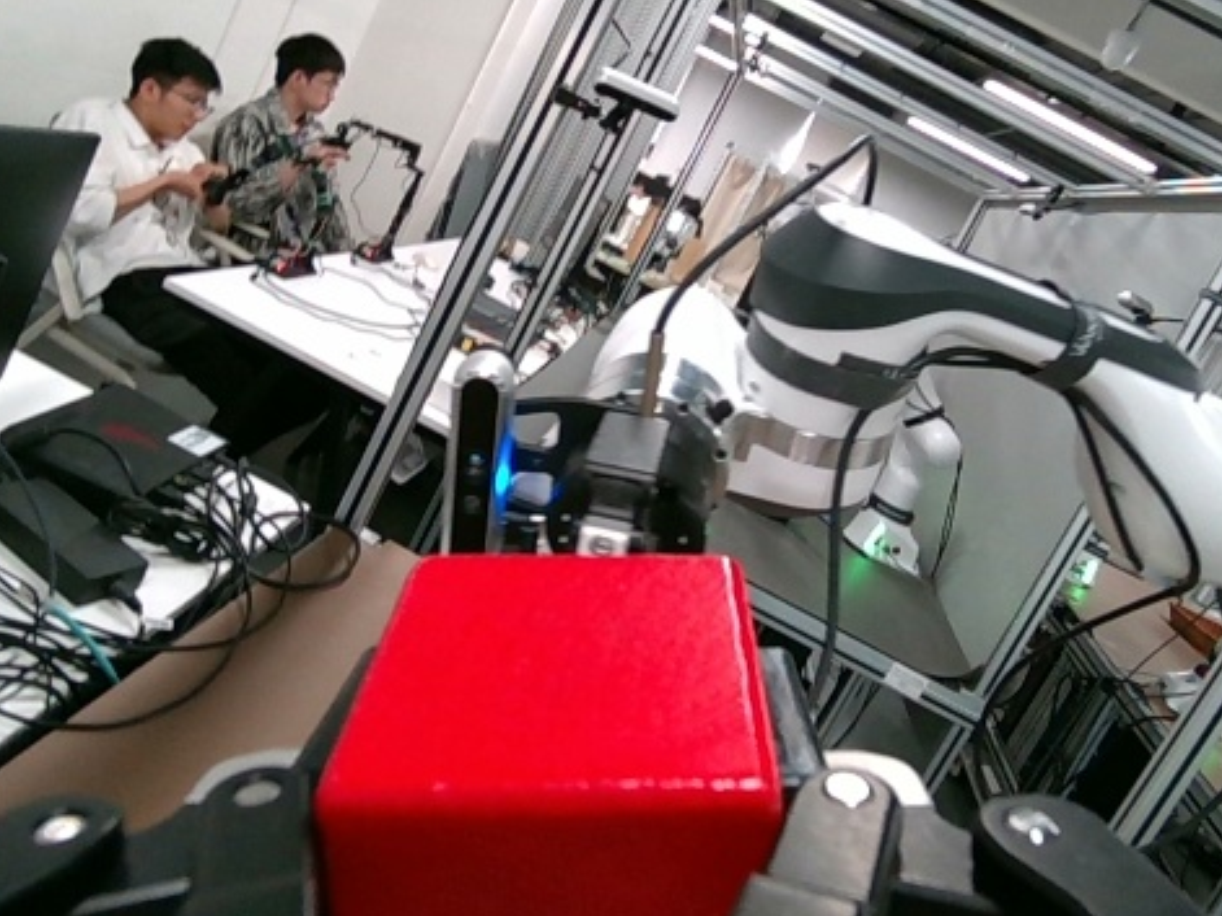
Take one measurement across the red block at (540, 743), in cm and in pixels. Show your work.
Real span: about 4.8 cm
Edges: (338, 743), (771, 743)
Span in the image = 771 - 338 = 433 px
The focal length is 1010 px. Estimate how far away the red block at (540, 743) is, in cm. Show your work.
Distance = focal length * real span / span in the image = 1010 * 4.8 / 433 = 11.2 cm
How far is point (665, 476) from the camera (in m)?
0.501
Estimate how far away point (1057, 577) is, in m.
2.084
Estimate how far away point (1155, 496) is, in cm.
59.7
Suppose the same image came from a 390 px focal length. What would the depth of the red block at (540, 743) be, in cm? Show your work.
Distance = focal length * real span / span in the image = 390 * 4.8 / 433 = 4.3 cm
